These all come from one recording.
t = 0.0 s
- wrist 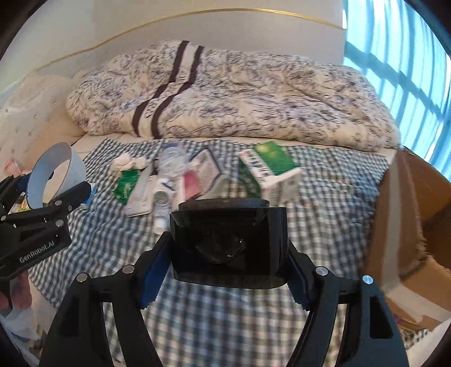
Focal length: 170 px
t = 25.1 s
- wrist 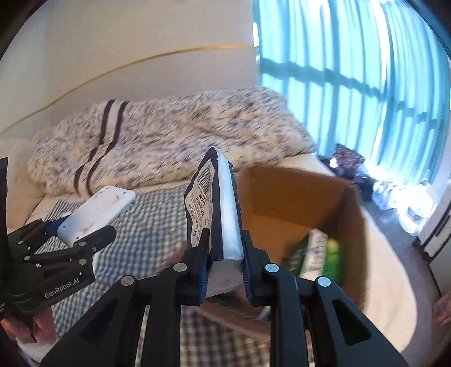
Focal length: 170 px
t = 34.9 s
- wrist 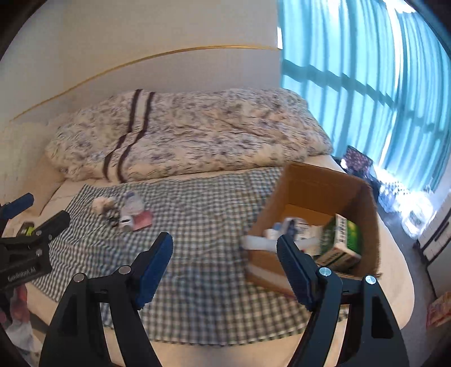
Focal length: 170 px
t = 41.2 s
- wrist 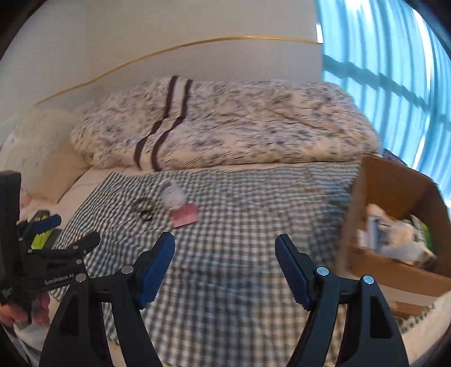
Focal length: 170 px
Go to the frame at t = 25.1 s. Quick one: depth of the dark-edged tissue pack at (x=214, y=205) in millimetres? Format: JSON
{"answer_mm": 118}
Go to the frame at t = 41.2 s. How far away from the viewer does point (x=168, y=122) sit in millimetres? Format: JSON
{"answer_mm": 775}
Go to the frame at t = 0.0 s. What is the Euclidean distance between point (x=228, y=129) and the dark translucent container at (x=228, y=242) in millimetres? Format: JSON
{"answer_mm": 448}
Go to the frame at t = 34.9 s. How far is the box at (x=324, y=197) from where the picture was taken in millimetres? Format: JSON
{"answer_mm": 423}
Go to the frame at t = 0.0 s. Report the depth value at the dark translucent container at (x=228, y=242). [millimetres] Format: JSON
{"answer_mm": 86}
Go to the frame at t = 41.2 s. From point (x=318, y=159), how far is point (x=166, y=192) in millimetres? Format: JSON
{"answer_mm": 486}
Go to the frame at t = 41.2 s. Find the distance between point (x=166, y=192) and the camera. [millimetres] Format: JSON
{"answer_mm": 426}
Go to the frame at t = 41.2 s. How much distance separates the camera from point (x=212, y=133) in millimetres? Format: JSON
{"answer_mm": 661}
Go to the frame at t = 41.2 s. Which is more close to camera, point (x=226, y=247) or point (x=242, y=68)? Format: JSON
{"answer": "point (x=226, y=247)"}
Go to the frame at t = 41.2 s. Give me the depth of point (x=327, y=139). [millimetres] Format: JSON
{"answer_mm": 521}
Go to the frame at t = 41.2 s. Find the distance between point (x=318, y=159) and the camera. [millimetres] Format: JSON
{"answer_mm": 527}
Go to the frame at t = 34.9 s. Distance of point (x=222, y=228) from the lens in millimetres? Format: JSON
{"answer_mm": 458}
